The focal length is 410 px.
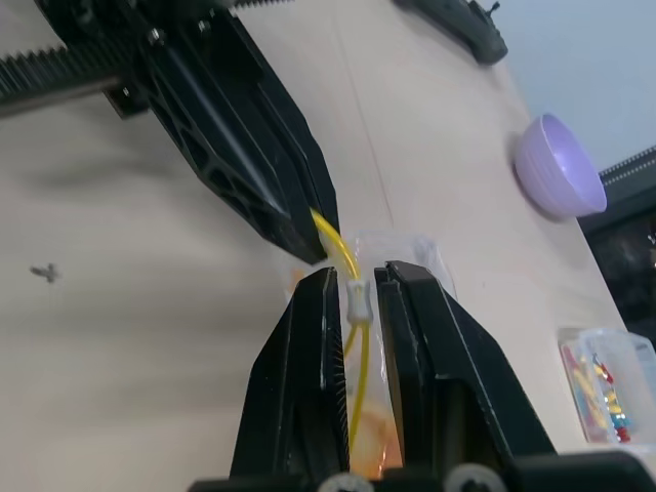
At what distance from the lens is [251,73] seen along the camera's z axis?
11.1 centimetres

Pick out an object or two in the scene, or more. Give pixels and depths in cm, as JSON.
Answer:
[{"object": "small pale slider", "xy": [359, 299], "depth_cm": 10.2}]

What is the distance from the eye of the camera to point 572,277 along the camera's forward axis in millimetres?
454

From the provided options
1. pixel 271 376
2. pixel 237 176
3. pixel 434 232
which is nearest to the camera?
pixel 271 376

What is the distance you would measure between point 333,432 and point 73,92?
0.11 m

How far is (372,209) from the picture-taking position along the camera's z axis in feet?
0.88

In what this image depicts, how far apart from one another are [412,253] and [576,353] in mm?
208

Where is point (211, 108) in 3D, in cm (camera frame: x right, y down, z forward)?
(-3.0, -3.7, 10.7)

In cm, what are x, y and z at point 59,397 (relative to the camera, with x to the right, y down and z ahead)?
(-8.8, 5.0, 13.2)

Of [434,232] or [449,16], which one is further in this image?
[449,16]

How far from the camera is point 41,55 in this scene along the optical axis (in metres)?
0.11

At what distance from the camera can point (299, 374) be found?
0.06m

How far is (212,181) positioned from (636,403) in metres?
0.48

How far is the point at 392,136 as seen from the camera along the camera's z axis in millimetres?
325

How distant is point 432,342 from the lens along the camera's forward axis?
0.07 metres

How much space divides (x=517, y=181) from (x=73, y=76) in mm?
457

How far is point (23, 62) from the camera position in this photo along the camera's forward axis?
10.5cm

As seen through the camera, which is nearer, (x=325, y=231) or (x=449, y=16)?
(x=325, y=231)
